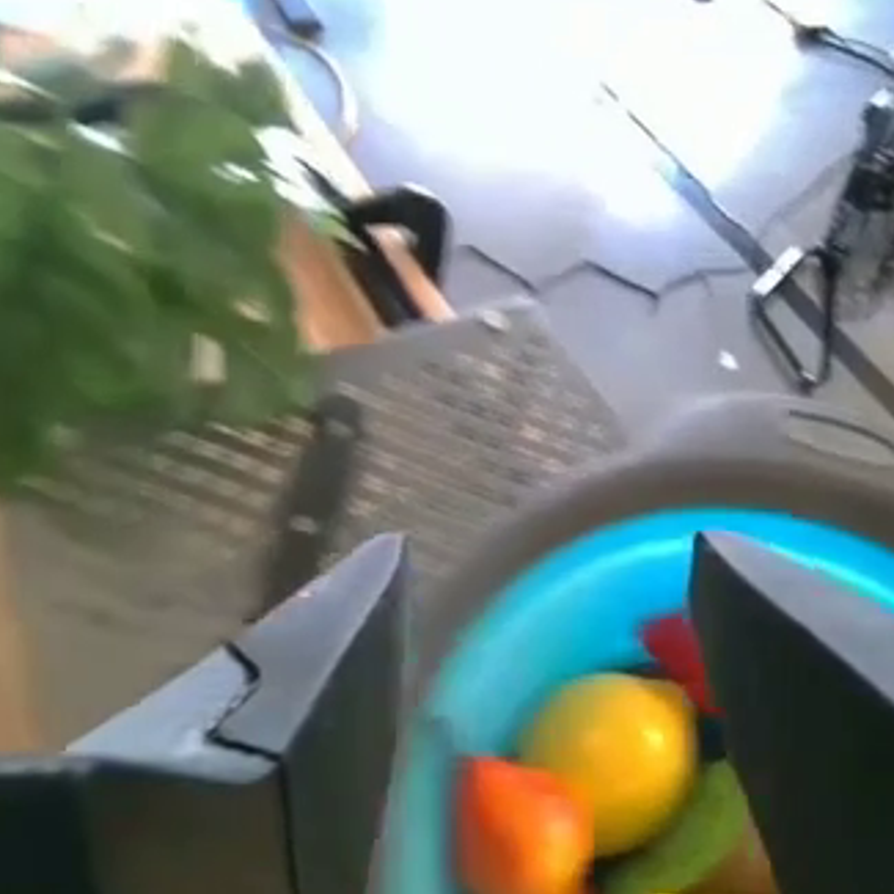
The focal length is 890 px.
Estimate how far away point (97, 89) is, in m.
0.310
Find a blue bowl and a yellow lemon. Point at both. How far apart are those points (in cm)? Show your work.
Blue bowl: at (557, 631), depth ≈ 23.0 cm
Yellow lemon: at (612, 730), depth ≈ 22.4 cm
Offset across the image ≈ 2.7 cm
Depth offset = 23.0 − 22.4 = 0.6 cm
Total distance = √(offset across the image² + depth offset²) = √(2.7² + 0.6²) = 2.8 cm
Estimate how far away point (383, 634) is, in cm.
8.6
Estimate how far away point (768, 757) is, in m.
0.085
